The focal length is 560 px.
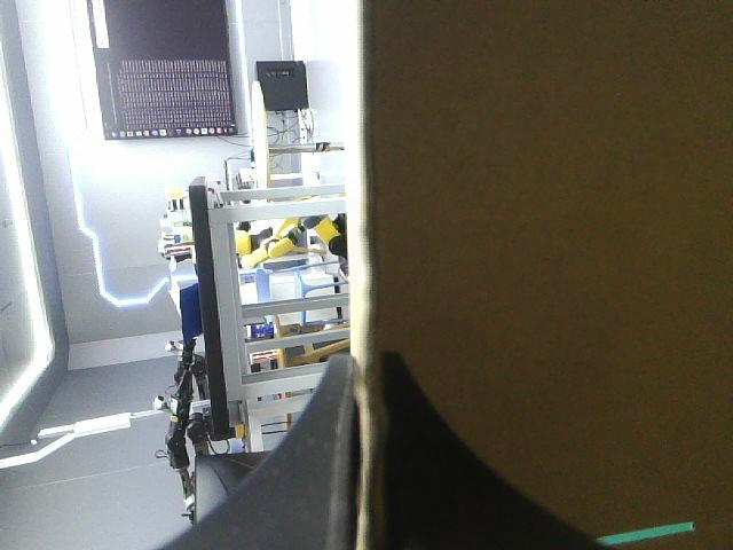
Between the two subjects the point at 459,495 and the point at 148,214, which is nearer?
the point at 459,495

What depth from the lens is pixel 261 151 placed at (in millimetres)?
4057

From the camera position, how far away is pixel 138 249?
19.285ft

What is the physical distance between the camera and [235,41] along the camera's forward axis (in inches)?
228.89

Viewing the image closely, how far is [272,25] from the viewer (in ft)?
19.292

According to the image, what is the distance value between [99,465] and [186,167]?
288.8 cm

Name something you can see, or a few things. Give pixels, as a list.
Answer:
- board (538, 229)

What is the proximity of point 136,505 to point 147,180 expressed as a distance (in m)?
3.061

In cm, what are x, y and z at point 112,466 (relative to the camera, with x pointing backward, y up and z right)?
(-466.8, -179.8, -203.0)

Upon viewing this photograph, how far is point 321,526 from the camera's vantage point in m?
0.062

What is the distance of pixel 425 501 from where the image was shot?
0.220 ft

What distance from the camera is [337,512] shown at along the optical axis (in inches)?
2.63

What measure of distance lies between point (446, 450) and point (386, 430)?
11mm

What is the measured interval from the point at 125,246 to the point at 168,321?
912mm

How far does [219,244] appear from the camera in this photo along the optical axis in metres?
1.970

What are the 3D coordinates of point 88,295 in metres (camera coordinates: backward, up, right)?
(-5.834, -0.494, -2.789)

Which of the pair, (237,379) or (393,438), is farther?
(237,379)

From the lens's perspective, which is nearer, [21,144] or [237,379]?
[237,379]
